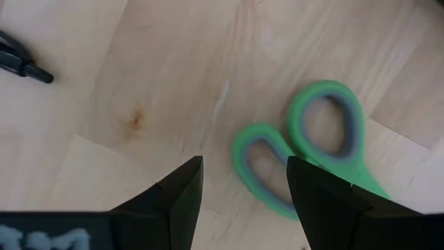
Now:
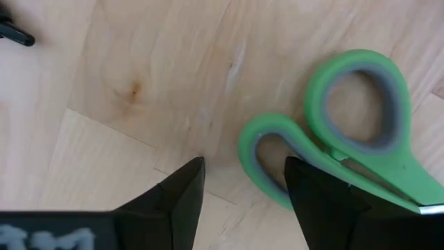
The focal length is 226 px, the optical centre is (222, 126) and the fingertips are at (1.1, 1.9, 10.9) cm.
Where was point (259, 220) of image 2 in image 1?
[243, 228]
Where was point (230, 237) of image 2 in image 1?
[219, 244]
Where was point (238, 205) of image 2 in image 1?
[225, 215]
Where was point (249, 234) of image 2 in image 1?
[236, 241]
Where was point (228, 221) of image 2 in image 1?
[217, 230]
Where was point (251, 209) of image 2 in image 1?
[236, 218]
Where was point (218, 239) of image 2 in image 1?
[209, 246]
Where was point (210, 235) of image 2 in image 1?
[202, 241]
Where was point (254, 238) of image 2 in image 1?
[242, 244]
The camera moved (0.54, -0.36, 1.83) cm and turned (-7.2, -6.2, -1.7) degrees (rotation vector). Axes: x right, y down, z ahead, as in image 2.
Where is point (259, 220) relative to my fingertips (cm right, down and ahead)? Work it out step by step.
In image 1: (243, 228)
Lens distortion: small
Without the rotation = (243, 228) rotated by (7.2, 6.2, 1.7) degrees = (264, 198)
Parallax in y = 198 - 220 = -22 px
Pixels from centre = 198 - 126 = 72 px
Depth = (focal length * move down - pixels from centre * move ahead) / parallax = (226 * (-0.36) - 72 * 1.83) / (-22) = (-81.36 - 131.76) / (-22) = -213.12 / (-22) = 9.7 cm
Right of the camera = (x - centre x) * depth / focal length = (259 - 222) * 9.7 / 226 = 1.6 cm
Down from the camera = (y - centre y) * depth / focal length = (220 - 126) * 9.7 / 226 = 4.0 cm
Offset = (right, down, depth) - fingertips = (1.6, 4.0, 9.7) - (1.1, 1.9, 10.9) = (0.5, 2.1, -1.2) cm
Between the fingers? maybe
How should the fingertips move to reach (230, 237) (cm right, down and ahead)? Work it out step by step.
In image 1: (219, 244)
Lens distortion: small
Without the rotation = (219, 244) rotated by (7.2, 6.2, 1.7) degrees = (240, 210)
Parallax in y = 210 - 237 = -27 px
Pixels from centre = 210 - 126 = 84 px
Depth = (focal length * move down - pixels from centre * move ahead) / parallax = (226 * (-0.36) - 84 * 1.83) / (-27) = (-81.36 - 153.72) / (-27) = -235.08 / (-27) = 8.7 cm
Right of the camera = (x - centre x) * depth / focal length = (230 - 222) * 8.7 / 226 = 0.3 cm
Down from the camera = (y - centre y) * depth / focal length = (237 - 126) * 8.7 / 226 = 4.3 cm
Offset = (right, down, depth) - fingertips = (0.3, 4.3, 8.7) - (1.1, 1.9, 10.9) = (-0.8, 2.4, -2.2) cm
Between the fingers? maybe
